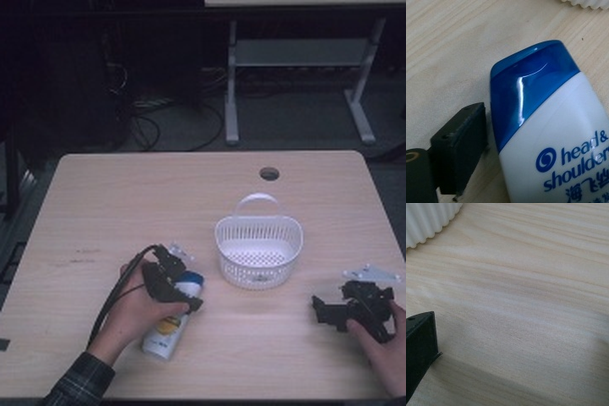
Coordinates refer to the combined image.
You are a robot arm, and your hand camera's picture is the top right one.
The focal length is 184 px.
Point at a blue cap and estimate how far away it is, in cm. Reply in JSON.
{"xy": [529, 84], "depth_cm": 7.8}
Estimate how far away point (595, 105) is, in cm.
8.0
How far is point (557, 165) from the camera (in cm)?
7.2
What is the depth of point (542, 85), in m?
0.078
